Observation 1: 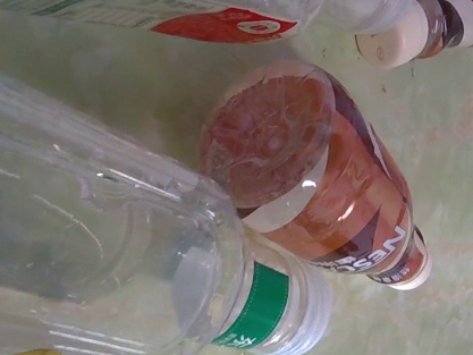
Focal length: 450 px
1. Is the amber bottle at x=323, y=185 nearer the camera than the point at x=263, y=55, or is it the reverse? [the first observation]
the amber bottle at x=323, y=185
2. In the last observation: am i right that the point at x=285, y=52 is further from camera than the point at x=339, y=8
yes
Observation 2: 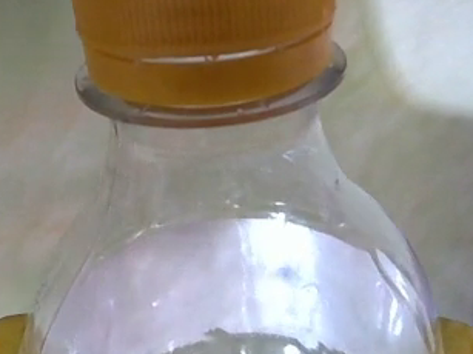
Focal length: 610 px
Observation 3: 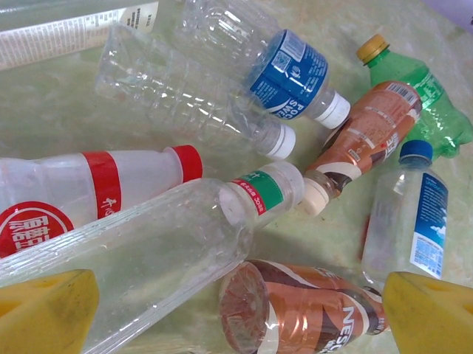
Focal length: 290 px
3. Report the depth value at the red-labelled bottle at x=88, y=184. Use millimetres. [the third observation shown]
154 mm
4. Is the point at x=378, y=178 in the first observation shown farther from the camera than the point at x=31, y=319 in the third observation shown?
yes
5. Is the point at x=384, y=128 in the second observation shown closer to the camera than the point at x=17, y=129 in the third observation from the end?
no
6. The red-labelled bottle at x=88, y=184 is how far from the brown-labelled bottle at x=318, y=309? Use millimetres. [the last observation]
153 mm
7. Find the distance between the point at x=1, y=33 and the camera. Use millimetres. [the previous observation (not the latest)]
184 mm
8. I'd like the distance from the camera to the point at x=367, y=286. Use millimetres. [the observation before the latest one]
79 mm
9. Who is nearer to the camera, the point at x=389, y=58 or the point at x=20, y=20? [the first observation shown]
the point at x=20, y=20
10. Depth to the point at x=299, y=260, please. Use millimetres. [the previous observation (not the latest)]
77 mm
